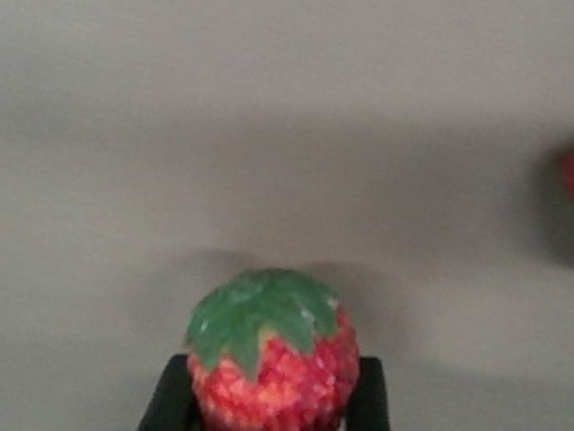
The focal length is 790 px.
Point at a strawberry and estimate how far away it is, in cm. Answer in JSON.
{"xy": [269, 338], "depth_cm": 13.1}
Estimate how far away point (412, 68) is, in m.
0.157
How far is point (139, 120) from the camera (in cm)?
16.0
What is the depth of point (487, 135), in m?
0.159
